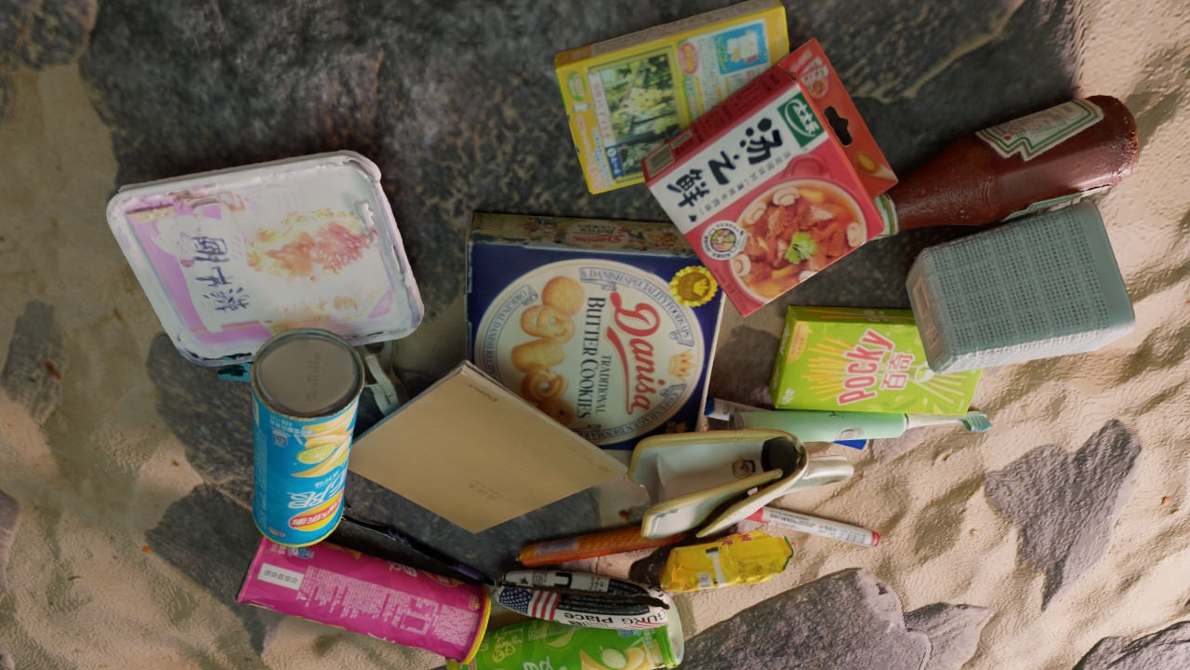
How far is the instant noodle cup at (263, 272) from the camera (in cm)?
56.8
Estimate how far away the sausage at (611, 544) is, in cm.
77.0
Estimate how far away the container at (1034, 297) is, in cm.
57.9
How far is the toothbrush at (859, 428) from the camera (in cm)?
68.7
